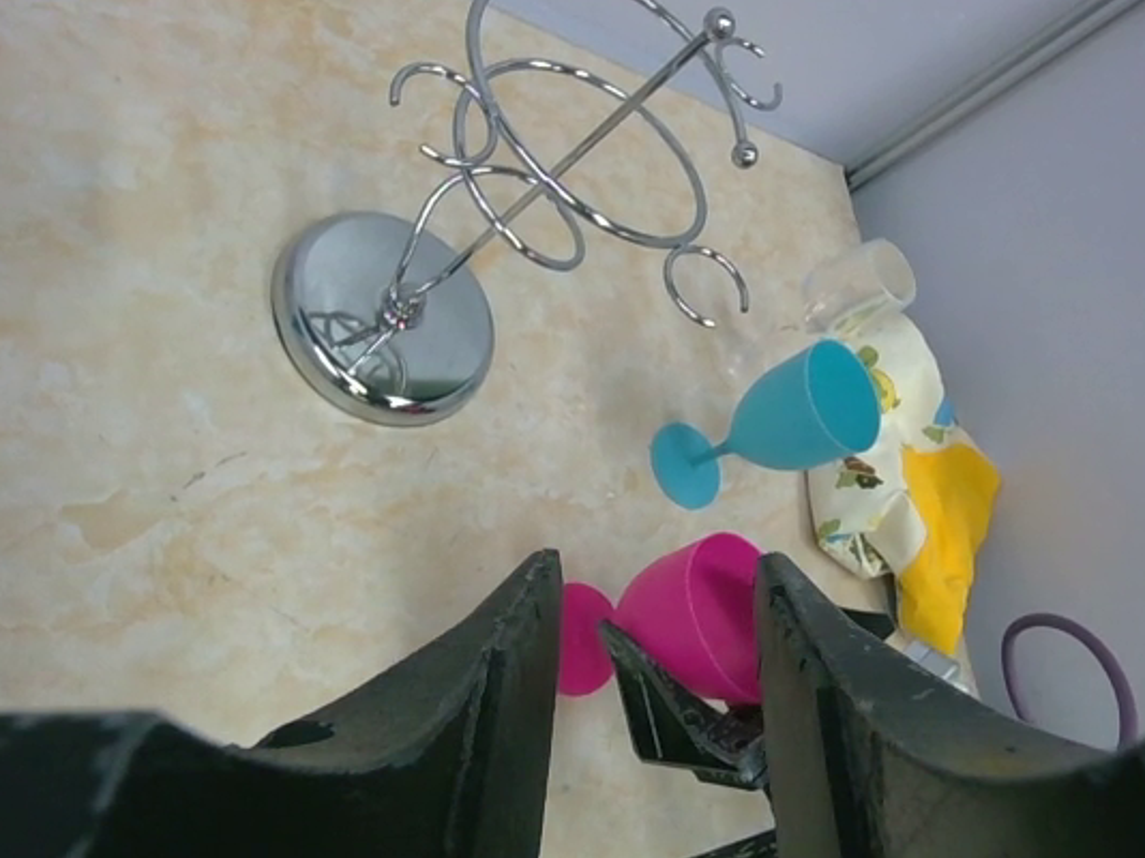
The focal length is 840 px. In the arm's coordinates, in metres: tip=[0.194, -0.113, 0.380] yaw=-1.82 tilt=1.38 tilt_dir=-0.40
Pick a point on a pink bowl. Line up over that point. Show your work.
Pink bowl: at (685, 610)
Spot straight below the gripper: (204, 761)
Offset right in the picture ≈ 0.175 m
Offset up in the picture ≈ 0.074 m
Picture right, in the arm's axes = (cos(yaw), sin(yaw)) = (cos(-1.82), sin(-1.82)) = (-0.247, -0.969)
Picture up, in the arm's axes = (-sin(yaw), cos(yaw)) = (0.969, -0.247)
Move = offset right × picture right + offset up × picture up = 0.175 × (-0.247, -0.969) + 0.074 × (0.969, -0.247) = (0.028, -0.188) m
Goal = tip + move = (0.194, -0.113) + (0.028, -0.188) = (0.222, -0.301) m
Distance to move = √(0.028² + (-0.188)²) = 0.190 m
Lined up already (within 0.02 m)? 0.190 ≥ 0.02, so no
